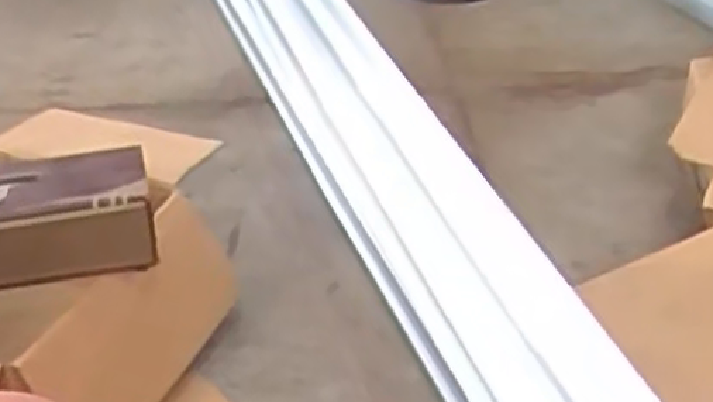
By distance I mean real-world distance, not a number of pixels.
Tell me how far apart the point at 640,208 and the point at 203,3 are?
0.940 meters

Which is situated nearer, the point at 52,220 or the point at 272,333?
the point at 52,220

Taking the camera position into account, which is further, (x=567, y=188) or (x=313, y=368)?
(x=567, y=188)

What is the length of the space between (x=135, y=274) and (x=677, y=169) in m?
0.772

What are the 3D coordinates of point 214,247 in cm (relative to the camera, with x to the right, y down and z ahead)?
(-15.7, 5.2, 109.2)

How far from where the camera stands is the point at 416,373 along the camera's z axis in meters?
1.056

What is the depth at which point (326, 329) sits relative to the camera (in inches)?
43.39

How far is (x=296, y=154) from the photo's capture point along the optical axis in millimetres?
1377

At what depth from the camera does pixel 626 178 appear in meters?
1.405

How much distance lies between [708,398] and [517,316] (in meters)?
0.227

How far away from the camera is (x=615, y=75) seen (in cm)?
165.9

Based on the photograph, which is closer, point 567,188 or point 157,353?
point 157,353

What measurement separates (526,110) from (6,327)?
0.875 m

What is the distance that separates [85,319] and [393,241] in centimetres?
31.9

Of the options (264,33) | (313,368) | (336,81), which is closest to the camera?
(313,368)

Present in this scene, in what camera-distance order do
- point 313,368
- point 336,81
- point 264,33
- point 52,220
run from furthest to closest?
point 264,33, point 336,81, point 313,368, point 52,220

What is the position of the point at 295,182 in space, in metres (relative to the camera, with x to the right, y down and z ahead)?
(-0.083, -0.025, 1.331)

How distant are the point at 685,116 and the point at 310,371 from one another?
55.4 centimetres

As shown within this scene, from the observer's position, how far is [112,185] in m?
0.965

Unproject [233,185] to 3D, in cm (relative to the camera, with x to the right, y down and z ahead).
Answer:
(-16.6, -2.1, 132.6)

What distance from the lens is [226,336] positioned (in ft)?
3.566

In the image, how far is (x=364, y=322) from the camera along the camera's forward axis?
111.3 cm

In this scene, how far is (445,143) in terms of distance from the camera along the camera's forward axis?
1068mm
